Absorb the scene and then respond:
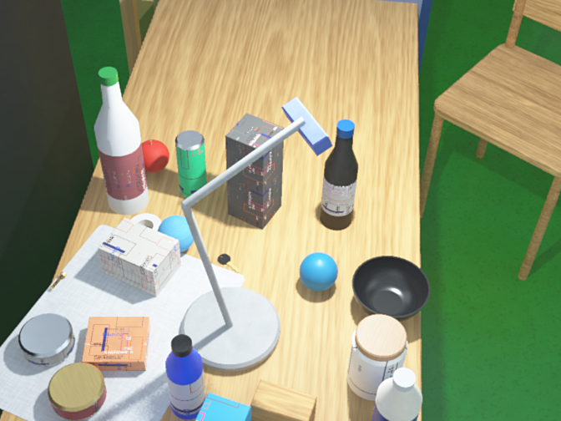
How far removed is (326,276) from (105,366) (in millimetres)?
387

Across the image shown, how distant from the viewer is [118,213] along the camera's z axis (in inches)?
60.23

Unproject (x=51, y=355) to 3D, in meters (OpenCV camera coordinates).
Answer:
(-0.358, 0.226, 1.281)

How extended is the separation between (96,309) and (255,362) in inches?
11.48

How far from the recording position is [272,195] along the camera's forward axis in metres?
1.489

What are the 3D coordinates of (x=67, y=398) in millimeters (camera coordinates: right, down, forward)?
(-318, 281, 1225)

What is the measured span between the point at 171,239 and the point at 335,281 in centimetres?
28.9

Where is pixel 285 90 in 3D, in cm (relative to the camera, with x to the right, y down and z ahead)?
(1.2, -26.2, 179.2)

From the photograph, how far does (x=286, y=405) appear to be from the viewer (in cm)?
118.7

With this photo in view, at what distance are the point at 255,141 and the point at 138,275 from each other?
0.299 meters

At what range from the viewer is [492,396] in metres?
2.206

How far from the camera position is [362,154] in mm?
1659

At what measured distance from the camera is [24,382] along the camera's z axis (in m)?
1.283

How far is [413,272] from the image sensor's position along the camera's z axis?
1403mm

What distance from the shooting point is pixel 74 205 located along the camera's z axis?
2.458 meters

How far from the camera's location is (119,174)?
4.763 ft

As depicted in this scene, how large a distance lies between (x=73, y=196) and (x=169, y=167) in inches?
35.69

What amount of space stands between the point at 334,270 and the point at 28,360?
0.515m
